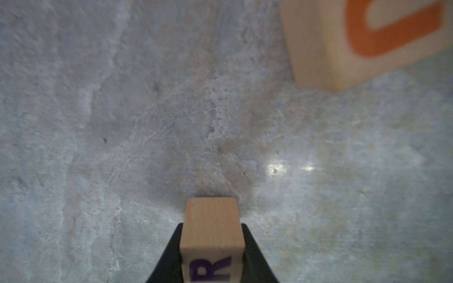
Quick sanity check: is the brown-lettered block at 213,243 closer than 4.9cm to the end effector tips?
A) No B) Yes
B
